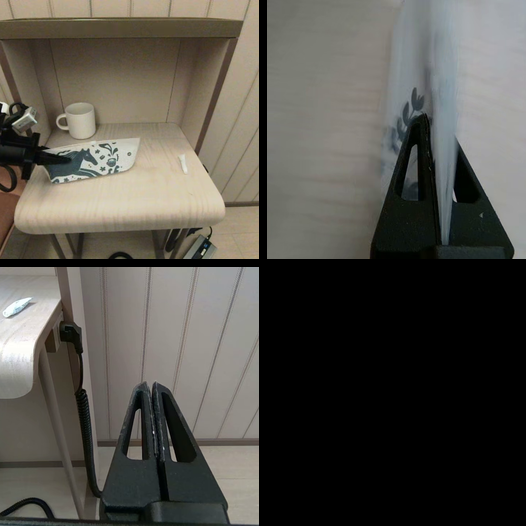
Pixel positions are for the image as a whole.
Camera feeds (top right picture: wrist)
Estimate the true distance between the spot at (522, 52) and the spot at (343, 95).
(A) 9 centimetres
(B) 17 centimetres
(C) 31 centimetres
B
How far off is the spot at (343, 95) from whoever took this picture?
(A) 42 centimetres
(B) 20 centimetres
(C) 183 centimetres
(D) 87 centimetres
B
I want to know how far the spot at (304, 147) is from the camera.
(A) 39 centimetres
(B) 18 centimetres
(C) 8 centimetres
B
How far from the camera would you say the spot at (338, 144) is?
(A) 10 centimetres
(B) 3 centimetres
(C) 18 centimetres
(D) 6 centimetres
C
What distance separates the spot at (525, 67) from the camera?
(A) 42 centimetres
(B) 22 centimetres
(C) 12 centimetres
B
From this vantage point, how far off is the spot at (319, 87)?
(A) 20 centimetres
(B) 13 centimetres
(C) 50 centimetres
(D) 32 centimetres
A
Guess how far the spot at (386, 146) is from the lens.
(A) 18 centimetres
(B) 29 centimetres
A
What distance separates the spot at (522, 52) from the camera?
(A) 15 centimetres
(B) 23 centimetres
B
